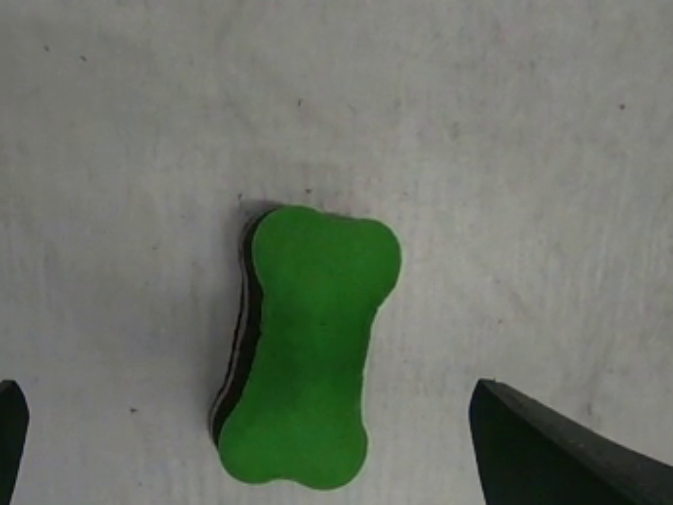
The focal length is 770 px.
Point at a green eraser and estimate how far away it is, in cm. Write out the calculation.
Pixel: (320, 270)
Edges: (281, 478), (327, 215)
Span in the image = sqrt((327 - 281)^2 + (478 - 215)^2) = 267 px
Actual span: about 6.8 cm
Depth = focal length * actual span / span in the image = 770 * 6.8 / 267 = 19.6 cm
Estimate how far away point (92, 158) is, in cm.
19.2
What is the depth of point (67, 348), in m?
0.20
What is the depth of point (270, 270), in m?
0.19
